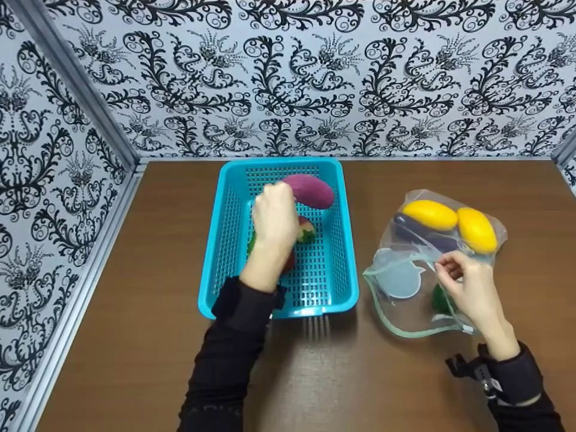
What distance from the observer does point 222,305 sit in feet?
1.30

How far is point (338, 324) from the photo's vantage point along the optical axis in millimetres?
591

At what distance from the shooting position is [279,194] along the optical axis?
1.359ft

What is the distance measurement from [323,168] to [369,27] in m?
0.29

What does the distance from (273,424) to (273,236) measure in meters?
0.32

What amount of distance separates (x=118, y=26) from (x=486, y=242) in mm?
840

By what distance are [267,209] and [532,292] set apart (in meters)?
0.59

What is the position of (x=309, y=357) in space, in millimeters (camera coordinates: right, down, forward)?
(38, 253, 565)

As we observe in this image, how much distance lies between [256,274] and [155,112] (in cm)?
58.6

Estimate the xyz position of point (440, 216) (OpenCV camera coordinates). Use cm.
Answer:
(33.4, 0.1, 65.4)

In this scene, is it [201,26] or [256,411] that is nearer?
[256,411]

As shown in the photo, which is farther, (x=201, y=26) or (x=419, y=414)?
(x=201, y=26)

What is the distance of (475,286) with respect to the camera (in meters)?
0.40

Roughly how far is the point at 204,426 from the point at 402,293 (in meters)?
0.40

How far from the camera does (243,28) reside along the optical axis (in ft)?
1.96

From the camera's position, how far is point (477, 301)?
0.39 m

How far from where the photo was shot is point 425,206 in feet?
2.18

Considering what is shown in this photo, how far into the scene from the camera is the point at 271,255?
15.67 inches

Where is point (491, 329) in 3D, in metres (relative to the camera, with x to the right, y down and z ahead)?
(0.264, 0.148, 0.381)

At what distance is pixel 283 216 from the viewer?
0.41 m
